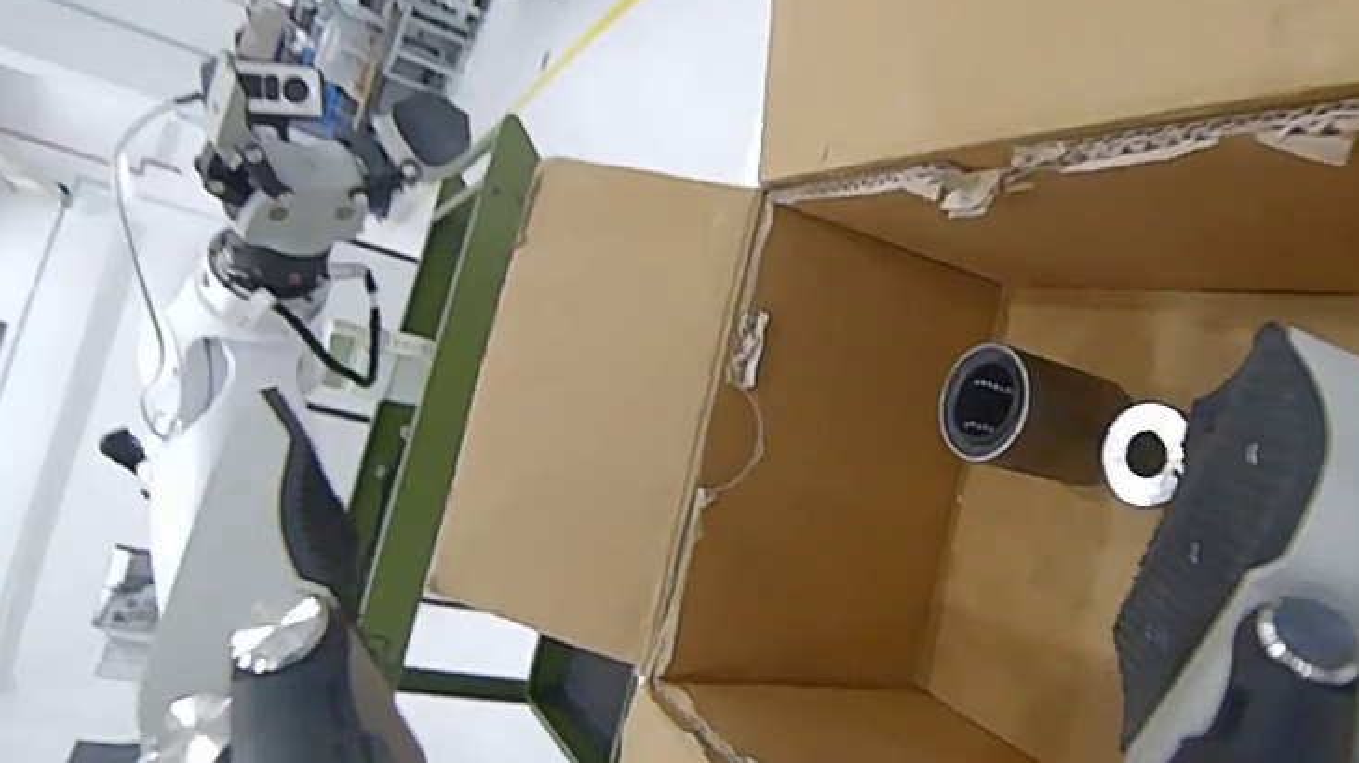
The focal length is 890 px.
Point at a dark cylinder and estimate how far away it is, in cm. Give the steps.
Location: (1004, 386)
Opposite edges: (1012, 469), (1048, 359)
Apparent size = √((1048 − 1012)² + (469 − 359)²) = 116 px
Actual size ≈ 4.8 cm
Distance from the camera = focal length × actual size / apparent size = 890 × 4.8 / 116 = 36.8 cm
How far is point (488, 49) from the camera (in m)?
4.73
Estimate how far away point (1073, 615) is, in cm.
39.5
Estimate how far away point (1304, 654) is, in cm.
7.1
